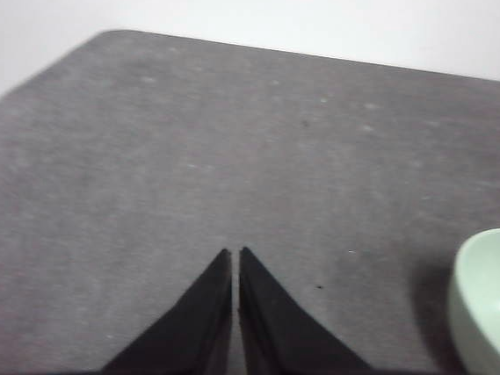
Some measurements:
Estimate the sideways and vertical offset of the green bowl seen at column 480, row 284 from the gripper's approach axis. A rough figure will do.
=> Go 15 cm right and 9 cm down.
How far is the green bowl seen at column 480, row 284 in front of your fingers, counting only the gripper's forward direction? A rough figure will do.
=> About 10 cm, forward only.
